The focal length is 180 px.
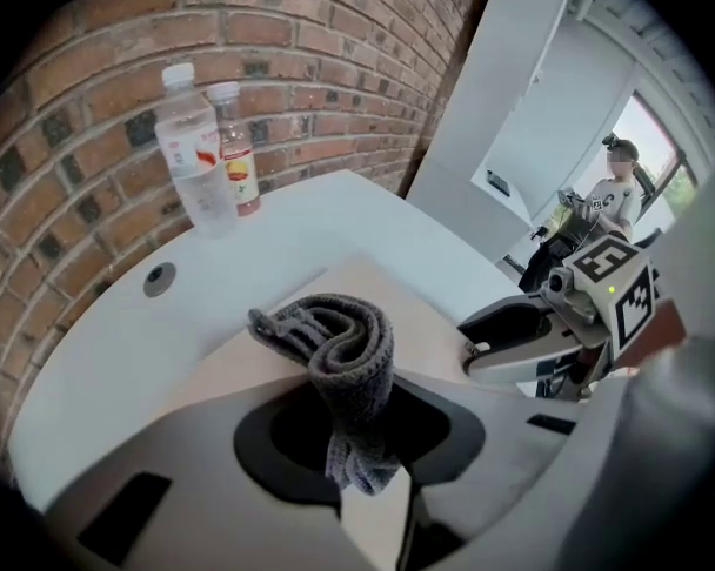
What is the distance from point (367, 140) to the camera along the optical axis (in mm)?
459

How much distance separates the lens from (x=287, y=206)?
299 mm

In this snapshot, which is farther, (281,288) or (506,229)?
(506,229)

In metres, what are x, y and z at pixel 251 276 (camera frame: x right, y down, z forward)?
(-0.138, -0.011, 0.211)

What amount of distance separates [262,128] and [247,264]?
24.9cm

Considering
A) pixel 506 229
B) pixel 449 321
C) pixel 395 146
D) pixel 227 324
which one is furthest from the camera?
pixel 506 229

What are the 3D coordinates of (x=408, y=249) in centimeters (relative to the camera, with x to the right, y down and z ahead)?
(9.0, -6.3, 30.2)

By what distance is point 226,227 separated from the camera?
227mm

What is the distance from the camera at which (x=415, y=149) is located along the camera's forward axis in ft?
2.468

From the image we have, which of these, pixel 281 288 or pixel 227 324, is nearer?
pixel 227 324

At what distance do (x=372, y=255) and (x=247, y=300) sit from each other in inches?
7.40

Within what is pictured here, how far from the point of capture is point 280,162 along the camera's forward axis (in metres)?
0.308

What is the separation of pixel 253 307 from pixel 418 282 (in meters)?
0.232

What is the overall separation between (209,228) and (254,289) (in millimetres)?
122

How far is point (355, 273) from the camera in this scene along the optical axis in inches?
6.86

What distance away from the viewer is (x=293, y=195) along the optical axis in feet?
1.050

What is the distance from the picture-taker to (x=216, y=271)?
0.659ft

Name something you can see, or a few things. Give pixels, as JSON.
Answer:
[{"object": "grey knitted cloth", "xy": [340, 348]}]
